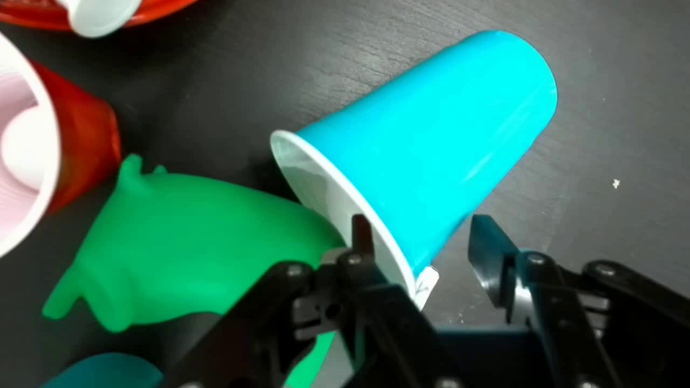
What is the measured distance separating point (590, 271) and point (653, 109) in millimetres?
218

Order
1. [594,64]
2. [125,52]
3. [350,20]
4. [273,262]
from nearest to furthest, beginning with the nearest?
[273,262], [125,52], [350,20], [594,64]

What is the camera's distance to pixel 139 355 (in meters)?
0.216

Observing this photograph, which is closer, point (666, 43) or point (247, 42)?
point (247, 42)

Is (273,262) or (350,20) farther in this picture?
(350,20)

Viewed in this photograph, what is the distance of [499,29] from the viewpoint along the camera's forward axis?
0.242 m

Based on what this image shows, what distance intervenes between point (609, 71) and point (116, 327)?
1.024 ft

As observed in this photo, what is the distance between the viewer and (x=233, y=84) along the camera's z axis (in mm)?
216

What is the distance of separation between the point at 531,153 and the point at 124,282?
0.235 metres

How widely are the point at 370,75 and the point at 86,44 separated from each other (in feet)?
0.488

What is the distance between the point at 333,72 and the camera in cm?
22.6

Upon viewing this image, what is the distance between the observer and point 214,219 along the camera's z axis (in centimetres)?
16.8

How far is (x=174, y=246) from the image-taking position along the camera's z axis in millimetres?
159

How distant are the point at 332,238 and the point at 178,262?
0.216ft

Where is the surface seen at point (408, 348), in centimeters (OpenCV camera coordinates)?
(1.2, 3.1, 7.9)

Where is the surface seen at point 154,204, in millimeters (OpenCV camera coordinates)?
(-80, 4, 163)

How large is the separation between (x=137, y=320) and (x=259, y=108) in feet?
0.398

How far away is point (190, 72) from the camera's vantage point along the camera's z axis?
0.211 metres

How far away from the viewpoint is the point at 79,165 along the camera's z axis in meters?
0.138

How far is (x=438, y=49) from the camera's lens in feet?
0.776

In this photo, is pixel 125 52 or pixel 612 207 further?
pixel 612 207

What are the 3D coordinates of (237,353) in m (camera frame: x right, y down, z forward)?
(-0.024, 0.035, 0.086)

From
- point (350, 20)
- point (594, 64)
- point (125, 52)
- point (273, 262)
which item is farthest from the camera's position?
point (594, 64)
